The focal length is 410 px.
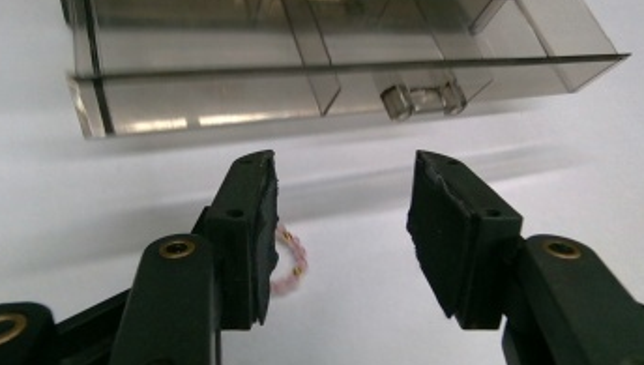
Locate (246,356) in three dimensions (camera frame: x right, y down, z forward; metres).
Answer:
(-0.025, 0.058, 0.135)

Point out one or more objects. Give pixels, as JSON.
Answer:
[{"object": "small pink band", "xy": [289, 259]}]

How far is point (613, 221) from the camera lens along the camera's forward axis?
22.4 cm

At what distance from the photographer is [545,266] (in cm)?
6.8

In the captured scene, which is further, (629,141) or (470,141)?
(629,141)

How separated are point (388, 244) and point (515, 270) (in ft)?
0.322

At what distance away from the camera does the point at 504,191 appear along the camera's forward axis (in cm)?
21.1

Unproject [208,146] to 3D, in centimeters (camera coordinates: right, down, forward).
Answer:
(-4.8, -1.5, 17.0)

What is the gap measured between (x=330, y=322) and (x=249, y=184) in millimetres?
81

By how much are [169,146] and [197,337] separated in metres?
0.124

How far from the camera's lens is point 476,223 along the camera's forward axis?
78 millimetres

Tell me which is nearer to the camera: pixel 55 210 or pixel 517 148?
pixel 55 210

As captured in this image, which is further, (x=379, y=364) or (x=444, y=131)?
(x=444, y=131)

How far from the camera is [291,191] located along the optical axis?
172 mm

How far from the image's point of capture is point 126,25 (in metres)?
0.183

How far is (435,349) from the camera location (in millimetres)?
157

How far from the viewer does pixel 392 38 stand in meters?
0.237

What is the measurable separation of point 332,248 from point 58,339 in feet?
0.370
